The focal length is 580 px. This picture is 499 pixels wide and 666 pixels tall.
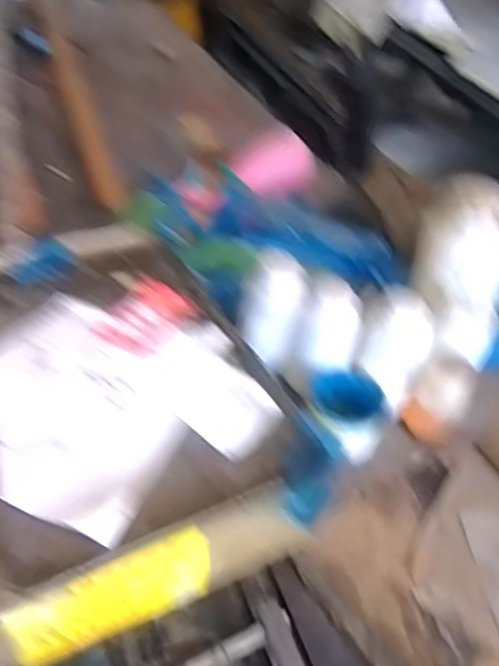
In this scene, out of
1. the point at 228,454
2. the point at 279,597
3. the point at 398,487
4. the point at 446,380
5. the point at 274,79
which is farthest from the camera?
the point at 274,79

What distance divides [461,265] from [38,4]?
122.9 centimetres

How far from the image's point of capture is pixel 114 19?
1.275 metres

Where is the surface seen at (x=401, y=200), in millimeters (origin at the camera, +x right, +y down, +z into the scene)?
(197, -170, 759)

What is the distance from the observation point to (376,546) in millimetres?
1353

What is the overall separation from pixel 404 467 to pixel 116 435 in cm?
121.3

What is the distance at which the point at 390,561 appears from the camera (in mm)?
1329

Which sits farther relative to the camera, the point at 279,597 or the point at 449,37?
the point at 449,37

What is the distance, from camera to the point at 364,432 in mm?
571

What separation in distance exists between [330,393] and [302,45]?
1869mm

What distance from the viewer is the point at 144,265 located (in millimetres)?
577

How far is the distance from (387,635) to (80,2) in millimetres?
1546

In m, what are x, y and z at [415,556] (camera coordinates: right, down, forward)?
(0.393, 0.531, 1.339)

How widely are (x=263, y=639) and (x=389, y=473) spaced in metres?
0.661

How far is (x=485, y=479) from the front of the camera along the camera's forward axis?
5.091 ft

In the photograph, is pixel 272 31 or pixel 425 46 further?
pixel 272 31

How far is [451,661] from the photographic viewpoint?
3.874 feet

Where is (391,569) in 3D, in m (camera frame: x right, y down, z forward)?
(0.331, 0.551, 1.316)

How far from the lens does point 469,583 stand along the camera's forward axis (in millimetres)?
1297

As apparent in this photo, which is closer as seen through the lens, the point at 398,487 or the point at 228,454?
the point at 228,454

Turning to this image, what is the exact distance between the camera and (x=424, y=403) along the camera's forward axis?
0.609 metres

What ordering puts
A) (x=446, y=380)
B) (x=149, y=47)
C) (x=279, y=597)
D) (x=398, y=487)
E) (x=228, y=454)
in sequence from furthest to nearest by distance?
(x=398, y=487) → (x=149, y=47) → (x=279, y=597) → (x=446, y=380) → (x=228, y=454)

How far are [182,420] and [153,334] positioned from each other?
0.098 meters
